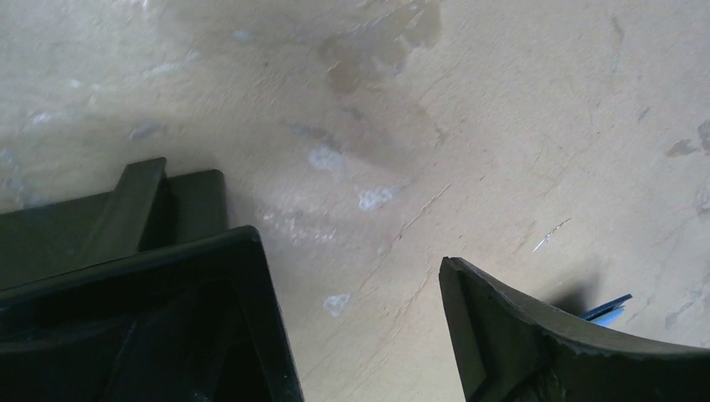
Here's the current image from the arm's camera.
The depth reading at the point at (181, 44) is 13.0 centimetres.
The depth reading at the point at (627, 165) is 25.1 centimetres.
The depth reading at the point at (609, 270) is 30.6 centimetres.
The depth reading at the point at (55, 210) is 13.5 centimetres.
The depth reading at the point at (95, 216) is 13.1 centimetres.
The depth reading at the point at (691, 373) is 4.3 centimetres.
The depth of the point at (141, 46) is 12.6 centimetres.
